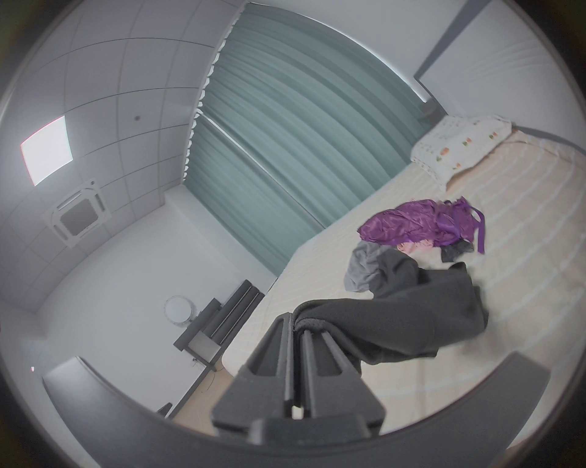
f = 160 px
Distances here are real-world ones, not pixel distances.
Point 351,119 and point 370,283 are 145 centimeters apart.
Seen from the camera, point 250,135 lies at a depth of 170 centimeters.
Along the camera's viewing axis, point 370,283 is 47 centimeters out.
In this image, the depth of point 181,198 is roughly 273 centimeters.
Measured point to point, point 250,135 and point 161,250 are 255 centimeters apart.
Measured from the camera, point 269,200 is 215 centimeters away.
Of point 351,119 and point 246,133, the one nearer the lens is point 351,119.
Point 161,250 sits 241 centimeters from the camera.
